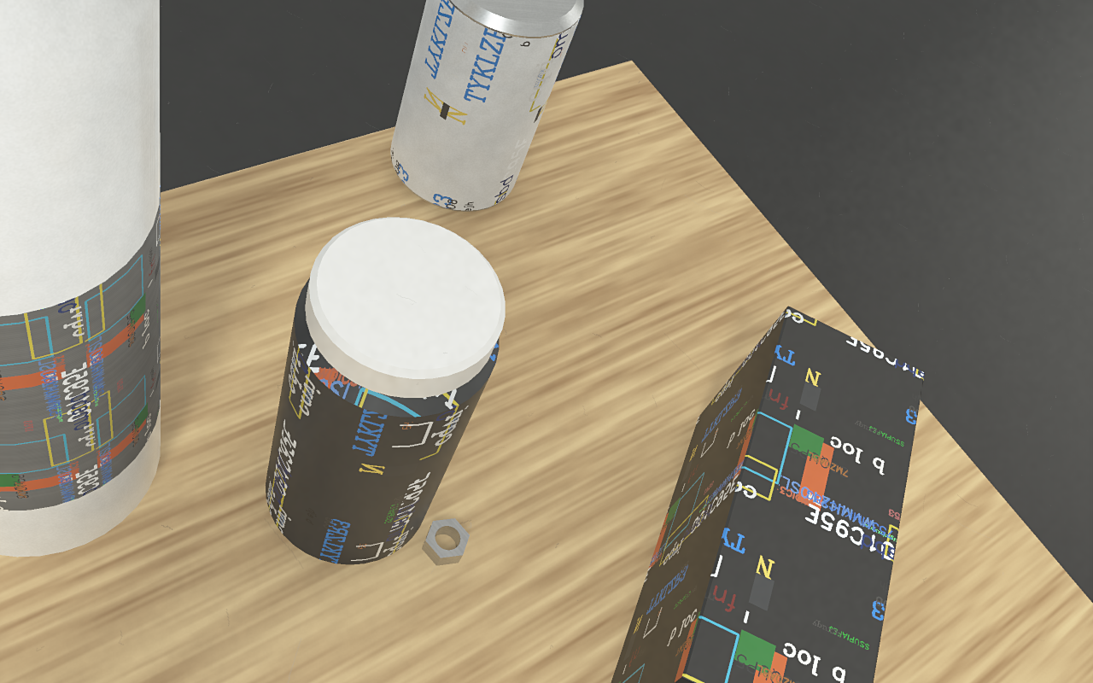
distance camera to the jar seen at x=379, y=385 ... 31.7 centimetres.
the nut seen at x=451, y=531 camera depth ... 44.0 centimetres.
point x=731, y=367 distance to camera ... 53.7 centimetres.
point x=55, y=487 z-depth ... 35.5 centimetres.
